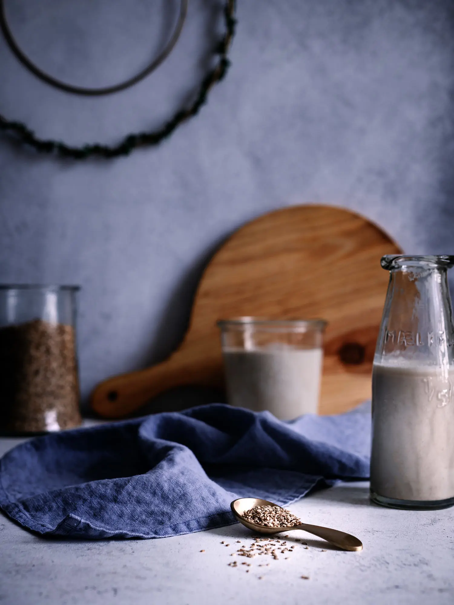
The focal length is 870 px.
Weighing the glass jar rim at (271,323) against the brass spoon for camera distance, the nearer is the brass spoon.
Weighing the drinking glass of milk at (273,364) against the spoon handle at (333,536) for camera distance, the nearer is the spoon handle.
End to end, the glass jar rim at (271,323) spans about 11 centimetres.
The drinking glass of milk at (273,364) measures 10 centimetres across.
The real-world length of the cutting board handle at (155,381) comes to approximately 14 centimetres.
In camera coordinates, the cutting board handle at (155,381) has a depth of 91 centimetres.
